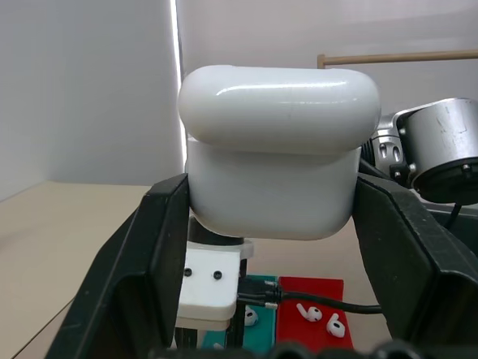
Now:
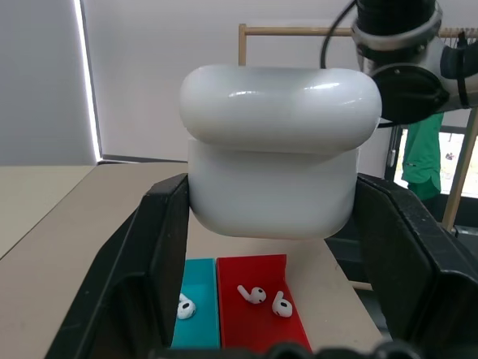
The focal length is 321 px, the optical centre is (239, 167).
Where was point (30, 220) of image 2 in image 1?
hidden
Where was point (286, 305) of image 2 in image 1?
[338, 326]
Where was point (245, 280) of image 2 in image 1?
[304, 299]
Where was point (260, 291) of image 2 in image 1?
[316, 310]
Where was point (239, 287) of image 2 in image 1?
[298, 304]
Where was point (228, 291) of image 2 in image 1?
[287, 307]
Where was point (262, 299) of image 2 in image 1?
[318, 318]
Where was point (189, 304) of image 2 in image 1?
[252, 313]
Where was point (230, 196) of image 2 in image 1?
moved
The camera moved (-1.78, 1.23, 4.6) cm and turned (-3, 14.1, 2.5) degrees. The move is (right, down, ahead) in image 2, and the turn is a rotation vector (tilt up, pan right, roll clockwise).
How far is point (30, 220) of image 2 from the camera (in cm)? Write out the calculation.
Same point in image 1: hidden, so can't triangulate
Depth by eye ≈ 46.3 cm
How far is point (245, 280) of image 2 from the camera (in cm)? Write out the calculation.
Same point in image 1: (304, 299)
Lens distortion: small
Without the rotation = (304, 299) rotated by (3, -14.1, -2.5) degrees = (229, 276)
Disparity in x = 229 − 245 = -16 px
Pixels from centre = 229 − 239 = -10 px
Depth = (focal length × move right − pixels from centre × move ahead) ÷ disparity = (321 × (-1.78) − (-10) × 4.6) ÷ (-16) = (-571.38 − (-46)) ÷ (-16) = -525.38 ÷ (-16) = 32.8 cm
